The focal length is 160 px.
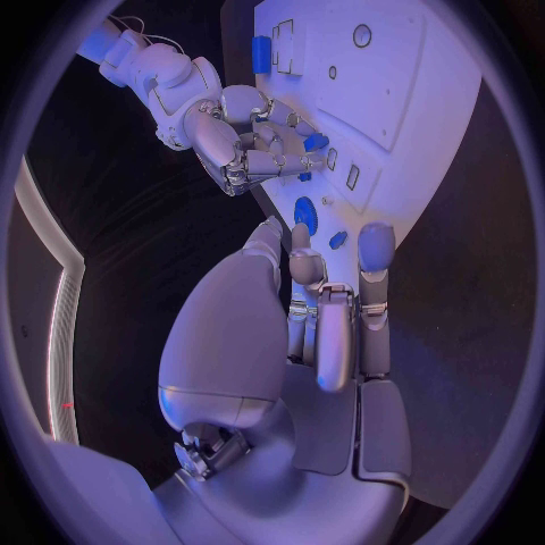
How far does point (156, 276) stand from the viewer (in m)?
0.77

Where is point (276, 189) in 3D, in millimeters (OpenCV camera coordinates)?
(5, -159, 346)

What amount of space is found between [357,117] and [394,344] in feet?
0.72

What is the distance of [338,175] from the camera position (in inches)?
6.24

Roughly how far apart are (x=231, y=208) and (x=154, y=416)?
1053mm

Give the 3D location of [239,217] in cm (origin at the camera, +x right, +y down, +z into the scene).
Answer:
(-21.9, -27.7, 92.4)

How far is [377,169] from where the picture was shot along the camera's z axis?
113 millimetres

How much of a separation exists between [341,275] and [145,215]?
4.447 feet

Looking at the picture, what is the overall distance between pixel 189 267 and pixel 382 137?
907 mm

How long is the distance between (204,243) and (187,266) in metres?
0.15

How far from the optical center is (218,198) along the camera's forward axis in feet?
3.23

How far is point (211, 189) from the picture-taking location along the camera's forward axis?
1.02 metres

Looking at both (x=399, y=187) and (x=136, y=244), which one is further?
(x=136, y=244)

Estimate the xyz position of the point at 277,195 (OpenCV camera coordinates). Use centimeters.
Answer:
(0.8, -14.9, 35.4)

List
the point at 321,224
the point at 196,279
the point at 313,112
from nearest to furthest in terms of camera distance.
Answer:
the point at 313,112 → the point at 321,224 → the point at 196,279

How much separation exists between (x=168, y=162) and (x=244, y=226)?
790 mm

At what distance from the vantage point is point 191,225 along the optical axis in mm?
897

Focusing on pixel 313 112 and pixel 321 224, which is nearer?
pixel 313 112

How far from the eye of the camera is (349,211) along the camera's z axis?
17.3 centimetres

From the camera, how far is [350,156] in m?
0.13

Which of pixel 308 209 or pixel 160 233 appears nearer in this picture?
pixel 308 209

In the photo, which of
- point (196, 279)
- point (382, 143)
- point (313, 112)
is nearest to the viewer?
point (382, 143)

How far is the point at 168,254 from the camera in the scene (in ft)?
2.69
